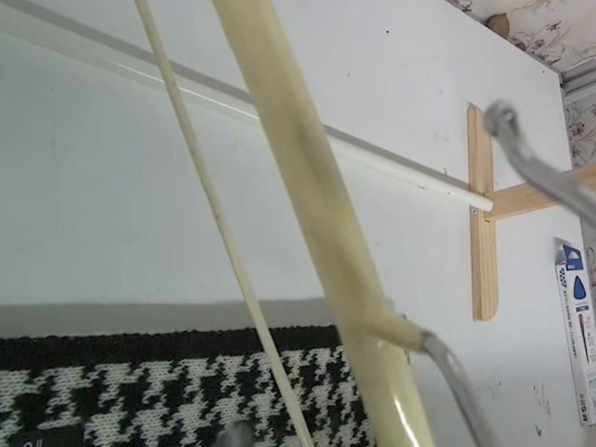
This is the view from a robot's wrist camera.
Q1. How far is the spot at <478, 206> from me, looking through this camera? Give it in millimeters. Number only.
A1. 515

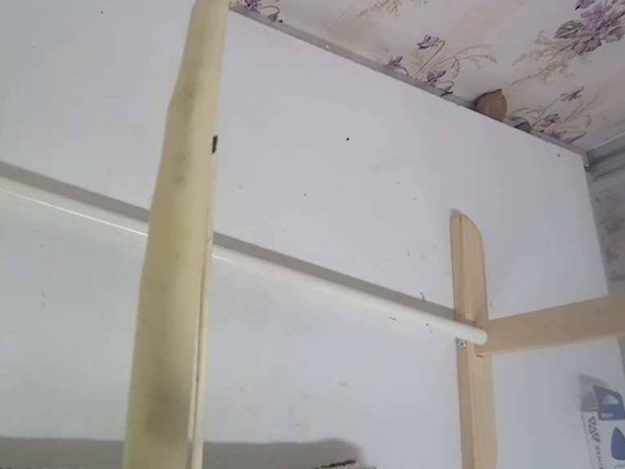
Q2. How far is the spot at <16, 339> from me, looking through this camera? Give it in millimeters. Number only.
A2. 302

